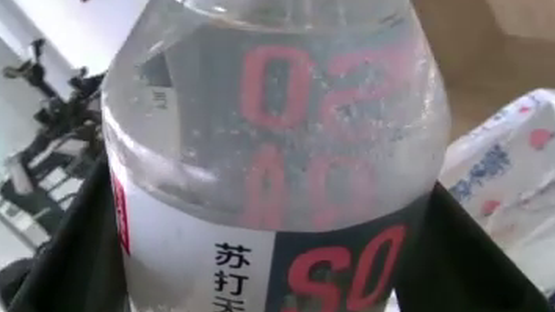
The bottle seen at <273, 107> appears at a camera distance of 7.3 cm.
Measured from the camera, the closer of the point at <298, 185> and the point at <500, 7> is the point at <298, 185>.
From where the picture was taken, the point at <549, 276> is about 54.9 cm away.
In this photo, of the point at <538, 220> and the point at <325, 160>, the more distant one is the point at <538, 220>.
In the real scene, the point at <325, 160> and the bottle seen at <273, 107> are separated by 1.1 cm, point to point.
